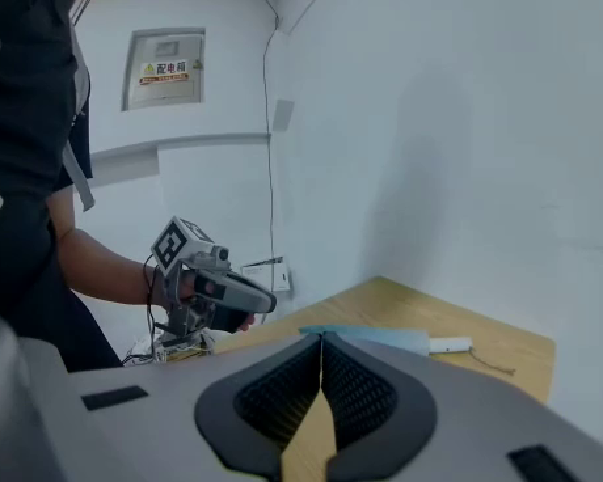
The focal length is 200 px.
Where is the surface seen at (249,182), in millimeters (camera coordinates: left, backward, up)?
(310, -1147, 343)

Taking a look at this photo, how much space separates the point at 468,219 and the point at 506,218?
96 mm

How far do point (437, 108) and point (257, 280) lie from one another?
1227 mm

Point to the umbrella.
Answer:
(366, 335)

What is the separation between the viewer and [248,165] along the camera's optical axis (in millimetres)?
1123

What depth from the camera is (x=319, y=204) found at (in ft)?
3.237

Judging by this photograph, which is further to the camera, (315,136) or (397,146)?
(315,136)

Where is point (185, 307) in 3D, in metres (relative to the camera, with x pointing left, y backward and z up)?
(0.157, -0.246, -0.088)

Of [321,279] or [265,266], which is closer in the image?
[321,279]

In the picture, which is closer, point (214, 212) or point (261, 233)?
point (214, 212)

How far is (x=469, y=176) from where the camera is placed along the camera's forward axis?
367mm

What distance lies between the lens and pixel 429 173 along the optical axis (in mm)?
465

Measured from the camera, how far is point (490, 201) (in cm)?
33.4

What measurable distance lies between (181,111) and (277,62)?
62.9 centimetres

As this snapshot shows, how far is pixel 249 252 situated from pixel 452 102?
1.188 metres

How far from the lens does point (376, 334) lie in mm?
363

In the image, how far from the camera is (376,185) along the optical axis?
2.109 feet

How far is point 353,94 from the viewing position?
631mm
